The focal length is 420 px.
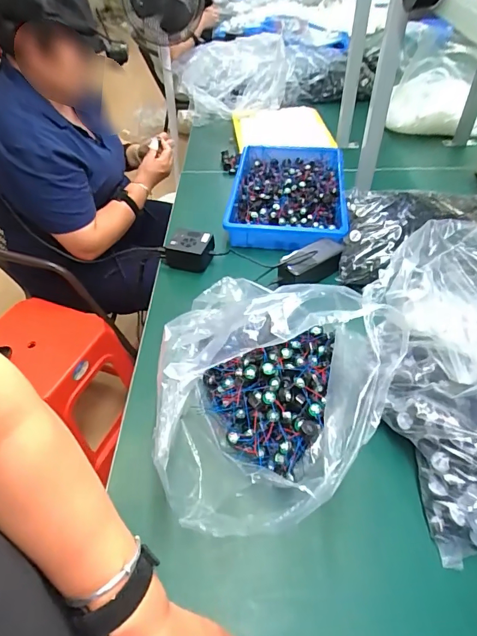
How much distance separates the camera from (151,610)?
1.095 feet

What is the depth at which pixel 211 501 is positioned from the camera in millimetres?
490

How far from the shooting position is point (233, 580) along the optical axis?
462 mm

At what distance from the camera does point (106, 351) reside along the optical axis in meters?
1.123

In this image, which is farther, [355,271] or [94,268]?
[94,268]

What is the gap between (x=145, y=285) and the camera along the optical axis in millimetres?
1045

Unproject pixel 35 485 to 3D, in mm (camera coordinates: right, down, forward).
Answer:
(-132, 109, 275)

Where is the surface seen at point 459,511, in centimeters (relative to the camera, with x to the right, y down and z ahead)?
(24.3, 21.2, 46.5)

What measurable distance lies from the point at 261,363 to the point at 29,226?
29.70 inches

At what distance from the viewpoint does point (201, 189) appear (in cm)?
119.7

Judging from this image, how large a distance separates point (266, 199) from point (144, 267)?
313 millimetres

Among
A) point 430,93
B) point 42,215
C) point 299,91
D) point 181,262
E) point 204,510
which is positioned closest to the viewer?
point 204,510

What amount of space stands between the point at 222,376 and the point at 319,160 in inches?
26.86

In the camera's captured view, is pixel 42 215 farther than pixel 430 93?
No

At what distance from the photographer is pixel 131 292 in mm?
1094

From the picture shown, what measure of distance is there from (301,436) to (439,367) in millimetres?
187

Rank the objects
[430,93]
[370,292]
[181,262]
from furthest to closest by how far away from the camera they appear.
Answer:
1. [430,93]
2. [181,262]
3. [370,292]

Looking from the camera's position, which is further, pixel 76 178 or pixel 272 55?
pixel 272 55

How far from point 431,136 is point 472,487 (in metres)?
1.154

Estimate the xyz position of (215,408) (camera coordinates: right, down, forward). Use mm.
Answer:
(-30, 117, 548)

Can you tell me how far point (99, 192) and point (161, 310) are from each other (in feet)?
1.425

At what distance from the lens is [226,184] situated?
1.165 metres

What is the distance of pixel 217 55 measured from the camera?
4.639 feet
